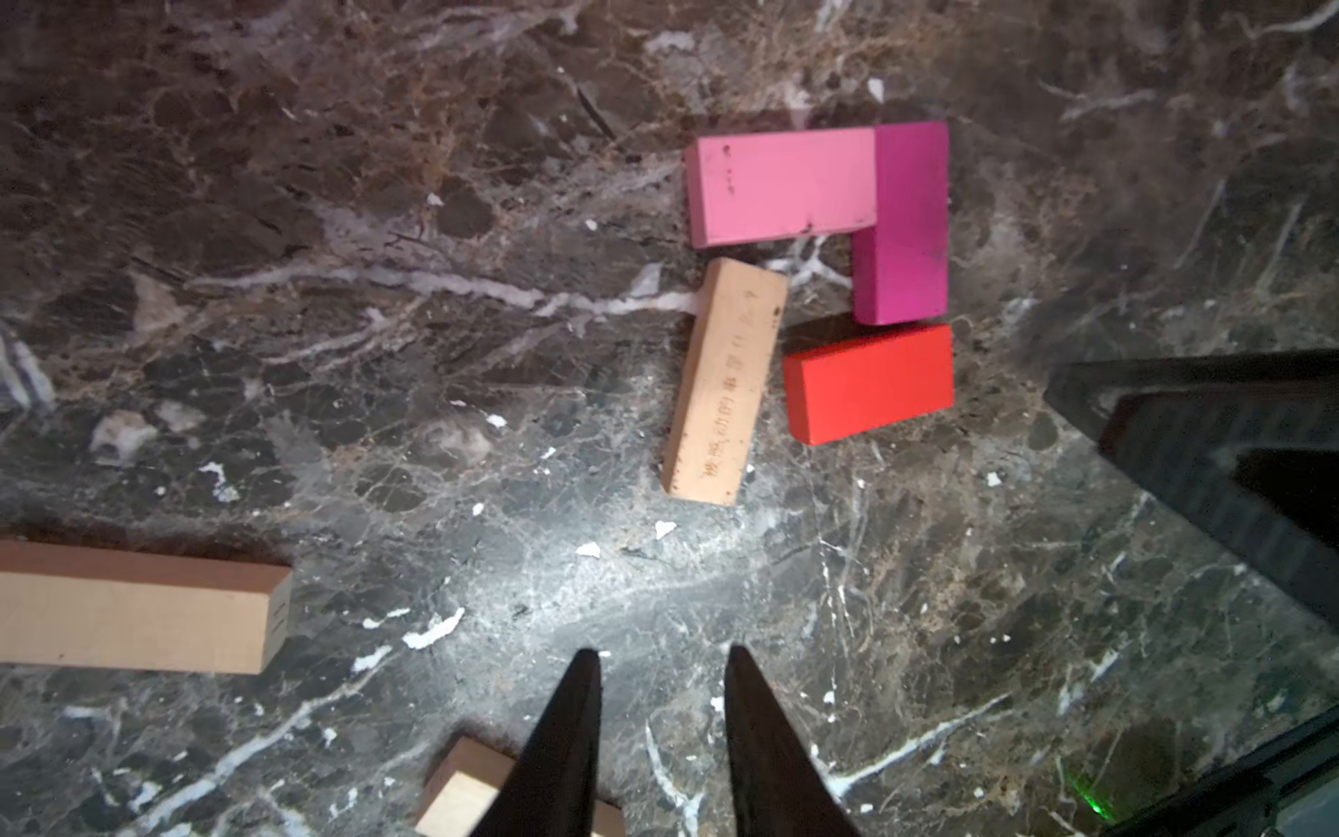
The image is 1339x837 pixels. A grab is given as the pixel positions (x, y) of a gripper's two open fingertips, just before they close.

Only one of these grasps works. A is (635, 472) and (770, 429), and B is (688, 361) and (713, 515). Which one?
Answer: A

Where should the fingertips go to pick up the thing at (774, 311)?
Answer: [[648, 395], [765, 435]]

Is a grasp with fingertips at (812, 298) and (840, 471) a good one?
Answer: Yes

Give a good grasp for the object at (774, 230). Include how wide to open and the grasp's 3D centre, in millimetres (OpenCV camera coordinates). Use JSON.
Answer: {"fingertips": [[805, 295], [970, 220]], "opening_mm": 73, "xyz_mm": [86, -51, 173]}

